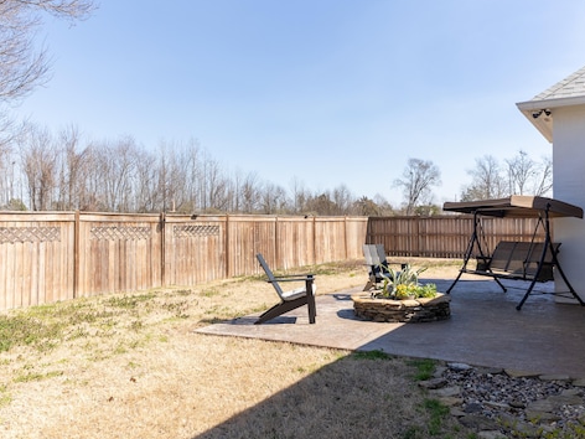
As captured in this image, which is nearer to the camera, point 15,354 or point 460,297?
point 15,354

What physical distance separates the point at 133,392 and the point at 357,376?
178 centimetres

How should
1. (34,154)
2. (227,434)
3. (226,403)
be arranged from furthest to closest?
1. (34,154)
2. (226,403)
3. (227,434)

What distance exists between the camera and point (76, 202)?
45.6 feet

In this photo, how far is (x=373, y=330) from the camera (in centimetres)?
504

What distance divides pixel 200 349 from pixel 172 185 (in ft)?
41.5

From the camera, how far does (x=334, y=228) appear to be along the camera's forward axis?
14985 mm

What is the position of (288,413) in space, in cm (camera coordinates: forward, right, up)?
(283, -3, -129)

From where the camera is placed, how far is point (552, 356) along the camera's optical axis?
395 cm

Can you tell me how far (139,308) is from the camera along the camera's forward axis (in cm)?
685

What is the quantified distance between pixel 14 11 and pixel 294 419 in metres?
4.81

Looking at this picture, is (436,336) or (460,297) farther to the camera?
(460,297)

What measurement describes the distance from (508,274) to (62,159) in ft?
43.4

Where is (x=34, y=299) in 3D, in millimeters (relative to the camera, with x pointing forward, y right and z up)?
(7081, -4363, -1348)

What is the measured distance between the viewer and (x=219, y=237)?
1062cm

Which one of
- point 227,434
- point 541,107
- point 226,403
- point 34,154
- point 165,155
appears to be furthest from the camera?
point 165,155

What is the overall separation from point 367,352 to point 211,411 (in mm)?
1741

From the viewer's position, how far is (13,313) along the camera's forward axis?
6.47 metres

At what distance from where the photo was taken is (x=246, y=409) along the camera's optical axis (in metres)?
2.92

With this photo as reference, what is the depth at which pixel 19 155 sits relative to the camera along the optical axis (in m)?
12.6

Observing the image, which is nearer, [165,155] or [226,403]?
[226,403]

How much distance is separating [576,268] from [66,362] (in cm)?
728

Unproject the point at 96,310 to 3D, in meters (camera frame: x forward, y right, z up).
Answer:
(6.63, -3.10, -1.43)
